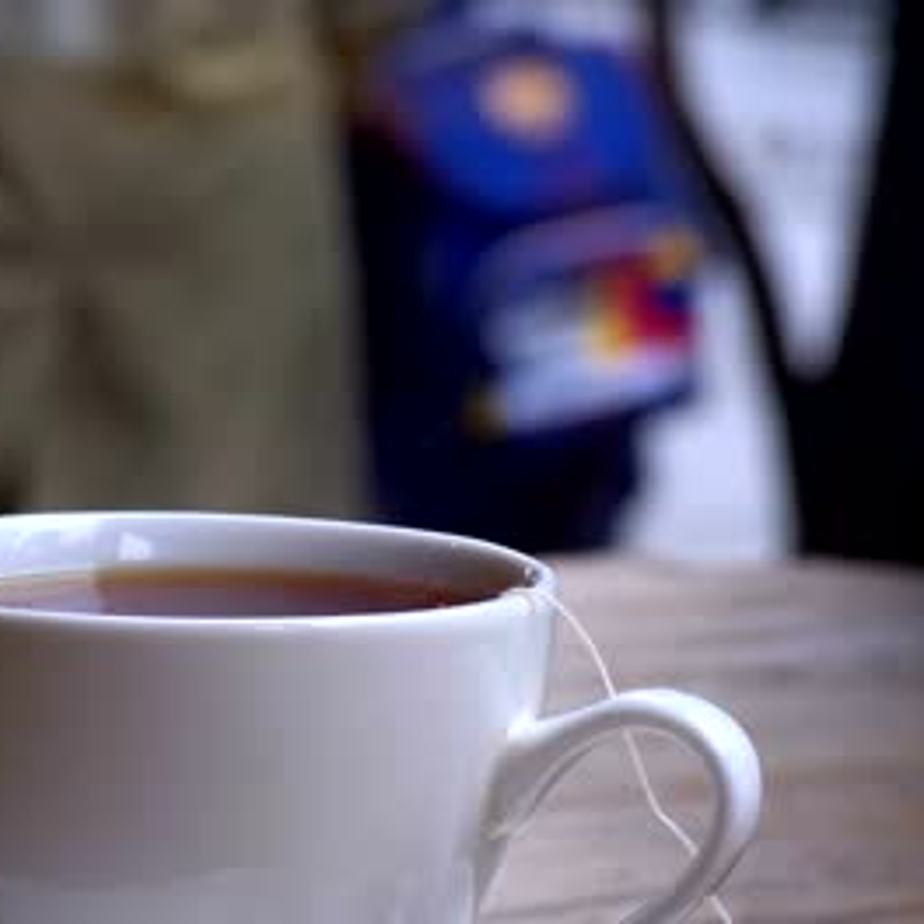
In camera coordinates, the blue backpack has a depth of 2.8 metres.
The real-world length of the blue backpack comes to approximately 0.4 metres.
